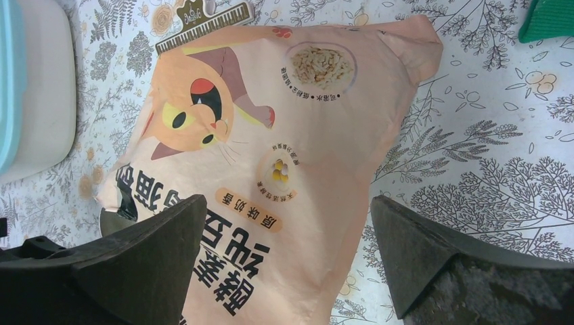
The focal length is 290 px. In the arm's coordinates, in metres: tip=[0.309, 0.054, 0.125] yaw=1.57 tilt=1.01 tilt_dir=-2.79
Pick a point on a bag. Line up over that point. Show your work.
Bag: at (275, 107)
Going straight down, the gripper lands at: (315, 197)
Offset right in the picture ≈ -0.026 m
Offset up in the picture ≈ 0.058 m
Picture right, in the arm's axes = (cos(yaw), sin(yaw)) = (cos(1.57), sin(1.57)) = (0.001, 1.000)
Picture up, in the arm's axes = (-sin(yaw), cos(yaw)) = (-1.000, 0.001)
Move = offset right × picture right + offset up × picture up = -0.026 × (0.001, 1.000) + 0.058 × (-1.000, 0.001) = (-0.058, -0.026) m
Target = tip + move = (0.309, 0.054) + (-0.058, -0.026) = (0.251, 0.028) m
Distance to move = √((-0.058)² + (-0.026)²) = 0.064 m
Lined up to begin with (within 0.02 m)? 0.064 ≥ 0.02, so no
